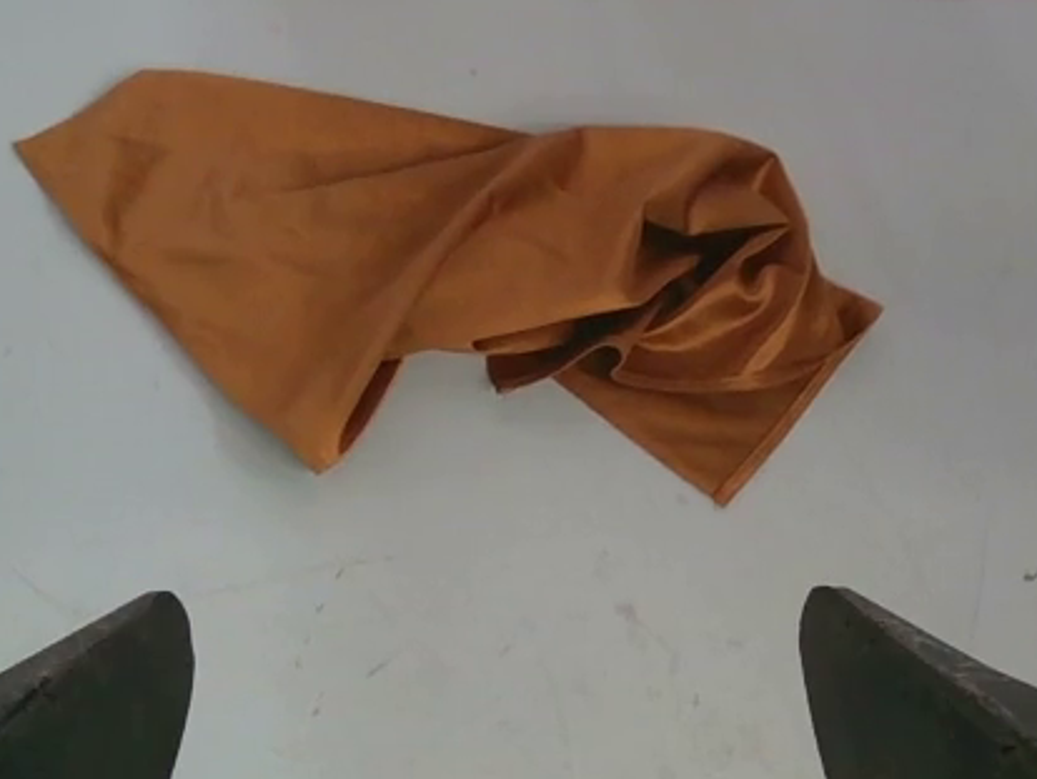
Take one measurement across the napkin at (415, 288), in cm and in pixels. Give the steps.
True size ≈ 42.1 cm
Edge pixels: (92, 252), (861, 339)
Size in the image = √((861 − 92)² + (339 − 252)²) = 774 px
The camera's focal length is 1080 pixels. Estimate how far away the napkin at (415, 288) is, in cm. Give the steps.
Depth = focal length × true size ÷ size in the image = 1080 × 42.1 ÷ 774 = 58.7 cm
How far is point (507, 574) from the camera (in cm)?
51.0
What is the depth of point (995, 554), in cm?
58.2
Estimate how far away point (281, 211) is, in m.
0.568
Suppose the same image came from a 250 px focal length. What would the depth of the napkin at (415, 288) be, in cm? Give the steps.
Depth = focal length × true size ÷ size in the image = 250 × 42.1 ÷ 774 = 13.6 cm
